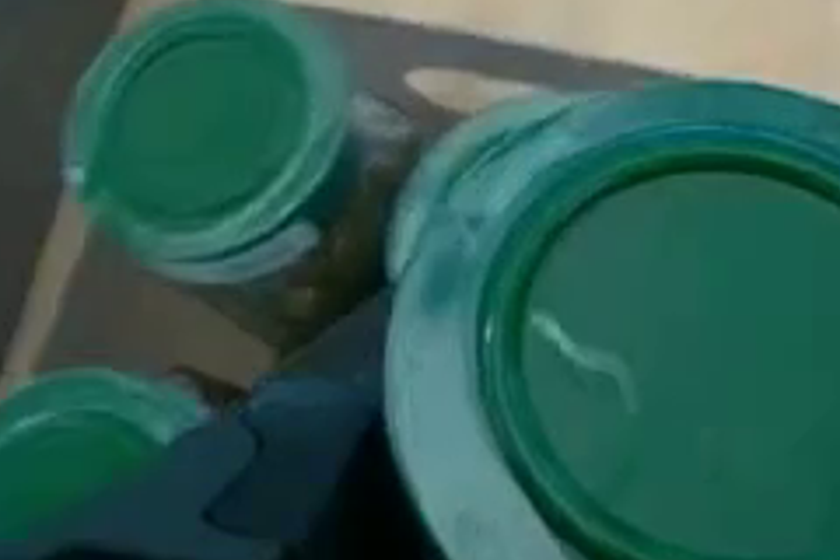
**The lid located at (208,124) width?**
4.3 centimetres

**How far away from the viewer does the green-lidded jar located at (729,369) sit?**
7.1 centimetres

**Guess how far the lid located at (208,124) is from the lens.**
16.7 centimetres

